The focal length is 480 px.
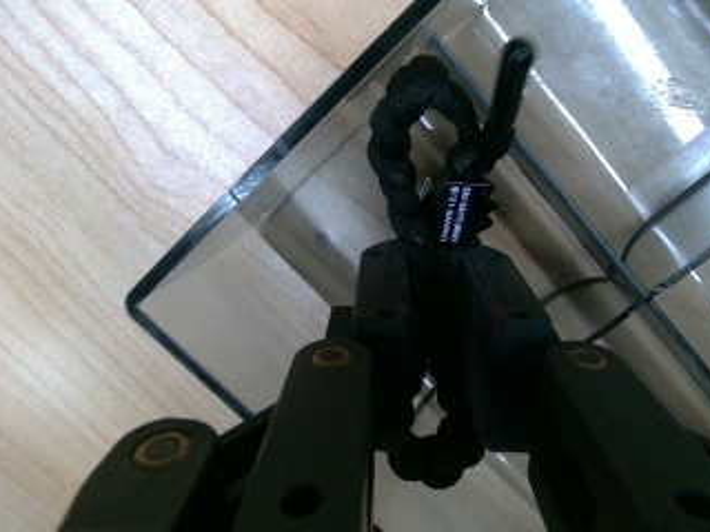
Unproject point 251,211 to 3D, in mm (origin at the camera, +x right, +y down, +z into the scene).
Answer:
(-24, -13, 115)

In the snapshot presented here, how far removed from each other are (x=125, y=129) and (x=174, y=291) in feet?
0.131

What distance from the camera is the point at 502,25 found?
9.7 cm

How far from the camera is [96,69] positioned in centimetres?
11.2

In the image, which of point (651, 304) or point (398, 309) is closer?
point (398, 309)

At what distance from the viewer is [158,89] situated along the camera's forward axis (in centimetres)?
11.1

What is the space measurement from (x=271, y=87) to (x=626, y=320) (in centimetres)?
9.8

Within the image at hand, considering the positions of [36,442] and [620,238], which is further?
[36,442]

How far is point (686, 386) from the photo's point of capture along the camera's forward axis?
0.113 metres

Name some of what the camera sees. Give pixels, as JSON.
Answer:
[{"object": "clear plastic box", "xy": [214, 269]}]

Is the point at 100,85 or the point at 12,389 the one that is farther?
the point at 12,389

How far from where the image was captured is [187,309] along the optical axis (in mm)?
126

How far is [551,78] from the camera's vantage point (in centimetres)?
9.8

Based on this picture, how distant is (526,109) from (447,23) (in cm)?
2.5

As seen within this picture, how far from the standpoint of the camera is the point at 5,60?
11.4 cm

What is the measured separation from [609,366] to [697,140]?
0.064 meters

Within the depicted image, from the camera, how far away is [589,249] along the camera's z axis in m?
0.107

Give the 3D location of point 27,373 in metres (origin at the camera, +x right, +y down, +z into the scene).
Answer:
(-0.089, 0.030, 0.139)
